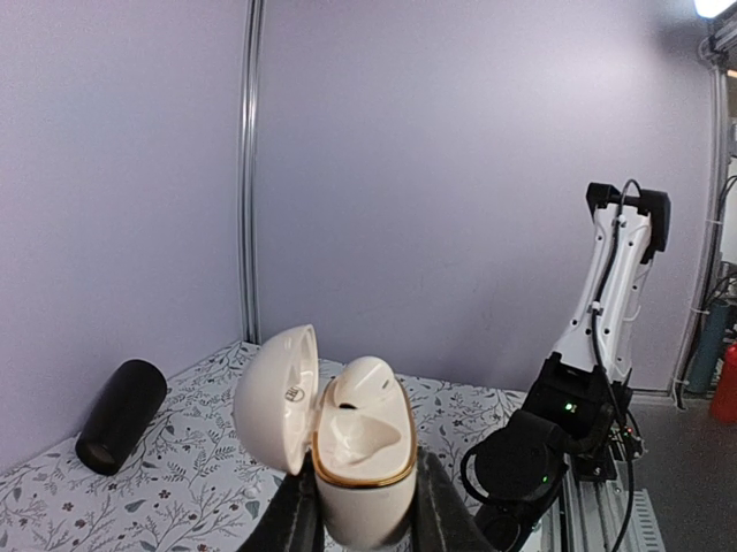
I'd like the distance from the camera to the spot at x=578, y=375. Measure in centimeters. Measured from the camera, the spot at x=578, y=375 is 31.9 cm away.
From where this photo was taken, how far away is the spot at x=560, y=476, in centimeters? The spot at x=560, y=476 has a depth from the camera of 28.9 cm.
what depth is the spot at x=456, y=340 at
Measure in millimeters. Measured from the camera, the spot at x=456, y=340 is 809 mm away.
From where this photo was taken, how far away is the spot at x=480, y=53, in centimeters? Looking through the camera, the spot at x=480, y=53 is about 67.3 cm away.
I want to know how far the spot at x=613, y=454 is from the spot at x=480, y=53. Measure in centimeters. The real-world distance between the spot at x=613, y=454 and the spot at x=480, y=53 is approximately 76.5 cm.
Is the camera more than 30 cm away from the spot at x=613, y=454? Yes.
